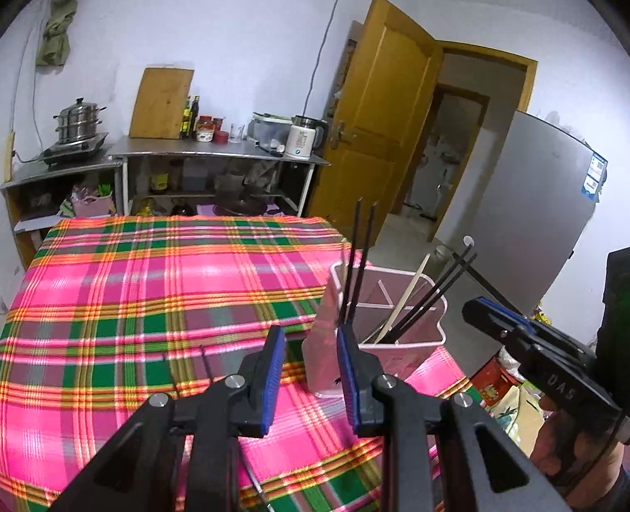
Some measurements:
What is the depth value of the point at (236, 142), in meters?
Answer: I'd estimate 1.38 m.
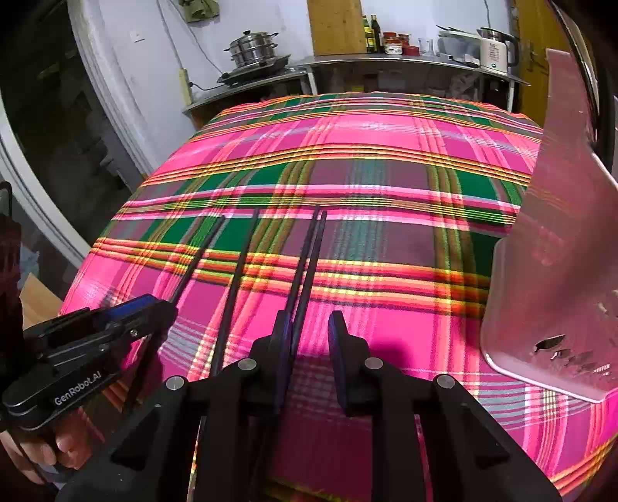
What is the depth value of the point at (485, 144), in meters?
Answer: I'd estimate 0.20 m.
